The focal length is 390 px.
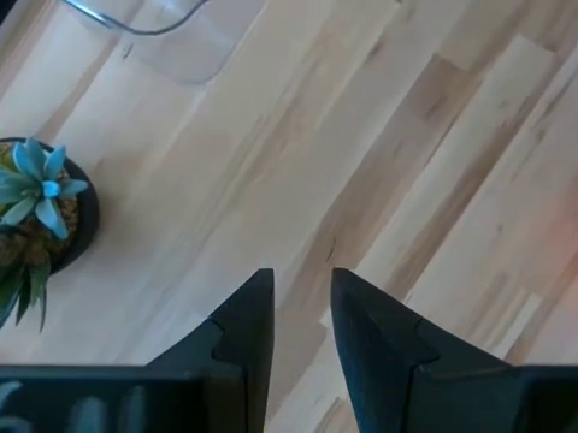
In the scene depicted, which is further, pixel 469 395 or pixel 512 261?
pixel 512 261

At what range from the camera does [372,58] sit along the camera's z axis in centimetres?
31.8

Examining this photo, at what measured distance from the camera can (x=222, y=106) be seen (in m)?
0.318

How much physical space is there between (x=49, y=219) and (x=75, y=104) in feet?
0.480

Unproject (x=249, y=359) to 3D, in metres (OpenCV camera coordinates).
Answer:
(-0.006, 0.022, 0.060)

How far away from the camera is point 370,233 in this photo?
1.026 ft

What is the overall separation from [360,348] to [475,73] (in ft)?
0.999

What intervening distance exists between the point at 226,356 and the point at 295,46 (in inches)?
12.01

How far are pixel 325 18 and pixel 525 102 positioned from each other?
0.173 meters

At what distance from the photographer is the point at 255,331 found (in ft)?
0.226

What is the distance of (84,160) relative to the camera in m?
0.317

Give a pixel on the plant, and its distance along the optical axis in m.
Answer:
(16,217), 0.214 m

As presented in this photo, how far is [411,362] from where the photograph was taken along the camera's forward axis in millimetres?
60

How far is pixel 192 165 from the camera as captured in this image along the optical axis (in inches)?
12.46

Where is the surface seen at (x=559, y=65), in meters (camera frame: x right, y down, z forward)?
(0.213, -0.120, 0.316)

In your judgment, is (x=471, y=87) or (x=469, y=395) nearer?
(x=469, y=395)

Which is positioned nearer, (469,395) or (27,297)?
(469,395)

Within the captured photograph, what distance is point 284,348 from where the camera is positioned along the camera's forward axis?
310 millimetres
